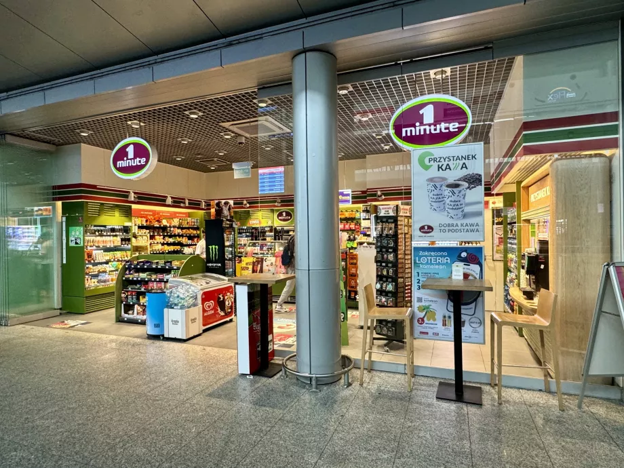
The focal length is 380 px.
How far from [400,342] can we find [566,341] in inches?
77.0

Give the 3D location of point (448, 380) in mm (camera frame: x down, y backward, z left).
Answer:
(1506, -3867, -1408)

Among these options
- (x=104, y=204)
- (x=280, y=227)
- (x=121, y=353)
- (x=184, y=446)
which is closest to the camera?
(x=184, y=446)

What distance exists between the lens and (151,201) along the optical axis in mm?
9469

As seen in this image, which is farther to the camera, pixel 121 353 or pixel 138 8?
pixel 121 353

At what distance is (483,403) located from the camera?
3301 millimetres

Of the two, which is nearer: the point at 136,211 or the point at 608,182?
the point at 608,182

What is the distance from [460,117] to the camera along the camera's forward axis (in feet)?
12.9

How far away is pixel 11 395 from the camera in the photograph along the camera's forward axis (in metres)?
3.64

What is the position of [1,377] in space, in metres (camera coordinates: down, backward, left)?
(1.58, -4.13, 3.42)

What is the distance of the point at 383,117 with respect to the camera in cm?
572

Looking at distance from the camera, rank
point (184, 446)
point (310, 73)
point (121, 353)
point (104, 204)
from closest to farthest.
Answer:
point (184, 446)
point (310, 73)
point (121, 353)
point (104, 204)

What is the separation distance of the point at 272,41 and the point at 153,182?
6.75 meters

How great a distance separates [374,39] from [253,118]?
11.1 feet

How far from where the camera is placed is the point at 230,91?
496 cm

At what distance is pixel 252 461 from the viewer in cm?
248

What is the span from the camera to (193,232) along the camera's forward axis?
11547mm

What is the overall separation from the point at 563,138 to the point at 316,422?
3.49 metres

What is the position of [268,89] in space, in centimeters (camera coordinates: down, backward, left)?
(-183, -475, 55)

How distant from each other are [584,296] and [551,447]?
5.31ft

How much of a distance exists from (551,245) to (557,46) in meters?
1.96

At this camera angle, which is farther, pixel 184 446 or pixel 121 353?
pixel 121 353

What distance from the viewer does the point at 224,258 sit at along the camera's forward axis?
6.92 metres
